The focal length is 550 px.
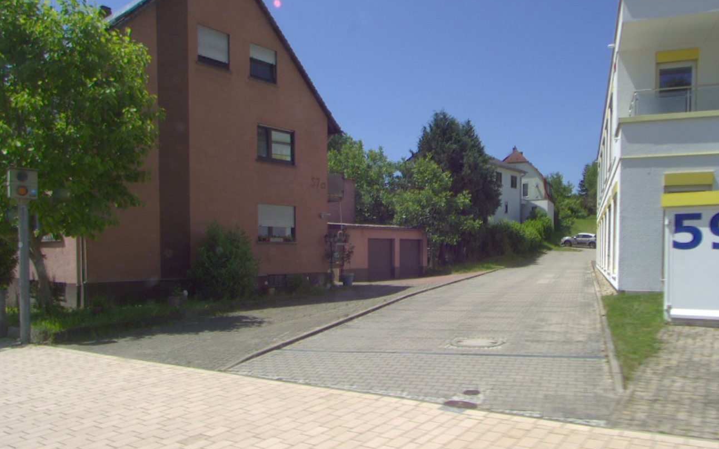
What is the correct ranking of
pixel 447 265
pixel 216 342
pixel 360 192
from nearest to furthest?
pixel 216 342 < pixel 447 265 < pixel 360 192

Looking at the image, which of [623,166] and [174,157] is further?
[174,157]

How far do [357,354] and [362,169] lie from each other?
30.5 meters

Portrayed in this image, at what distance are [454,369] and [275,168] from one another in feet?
48.3

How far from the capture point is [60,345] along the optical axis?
10.6 meters

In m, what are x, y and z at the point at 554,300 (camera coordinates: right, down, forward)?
(4.91, 1.84, 13.29)

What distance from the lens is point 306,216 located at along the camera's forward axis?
841 inches

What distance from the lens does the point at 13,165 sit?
13.4 m

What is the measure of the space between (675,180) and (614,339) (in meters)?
7.18

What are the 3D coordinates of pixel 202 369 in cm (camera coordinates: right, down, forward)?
(-216, 193, 756)

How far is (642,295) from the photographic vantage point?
12.8 m

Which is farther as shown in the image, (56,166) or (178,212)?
(178,212)

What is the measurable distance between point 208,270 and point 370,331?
8.37 meters

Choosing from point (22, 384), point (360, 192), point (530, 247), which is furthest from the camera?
point (530, 247)

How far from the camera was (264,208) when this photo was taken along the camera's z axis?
2005 centimetres

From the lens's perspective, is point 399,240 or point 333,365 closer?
point 333,365

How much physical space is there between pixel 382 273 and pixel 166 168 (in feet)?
48.5

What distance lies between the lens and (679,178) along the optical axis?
13031 mm

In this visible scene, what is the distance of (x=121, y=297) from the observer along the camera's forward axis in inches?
636

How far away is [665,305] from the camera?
34.6ft

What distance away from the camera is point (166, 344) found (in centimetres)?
1017

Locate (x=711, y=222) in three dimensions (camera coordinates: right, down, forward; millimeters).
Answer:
(5610, -44, 8346)

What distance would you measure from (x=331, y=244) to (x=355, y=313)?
34.4ft
